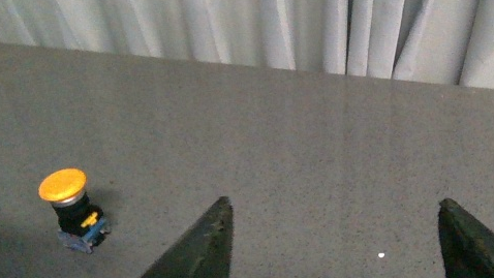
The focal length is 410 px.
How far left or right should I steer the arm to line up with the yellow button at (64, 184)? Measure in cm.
21.5 cm left
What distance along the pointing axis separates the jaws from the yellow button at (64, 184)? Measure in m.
Around 0.201 m
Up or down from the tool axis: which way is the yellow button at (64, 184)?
Down
